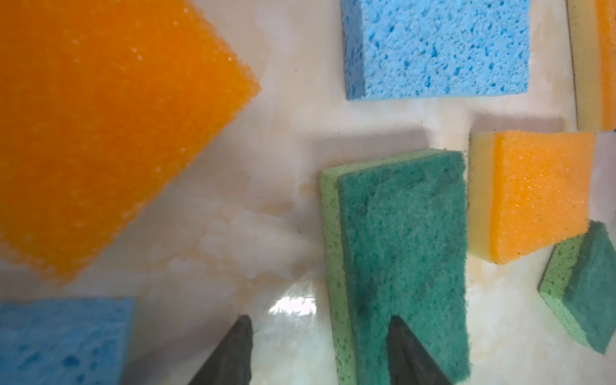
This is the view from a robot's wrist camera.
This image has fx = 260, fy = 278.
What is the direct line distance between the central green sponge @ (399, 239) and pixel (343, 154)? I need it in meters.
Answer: 0.042m
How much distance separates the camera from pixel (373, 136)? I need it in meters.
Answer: 0.122m
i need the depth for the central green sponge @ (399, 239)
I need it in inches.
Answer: 4.3in
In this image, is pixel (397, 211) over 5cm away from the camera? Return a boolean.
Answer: true
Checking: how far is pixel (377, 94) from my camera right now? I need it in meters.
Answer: 0.102m
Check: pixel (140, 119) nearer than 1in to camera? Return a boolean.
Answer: false
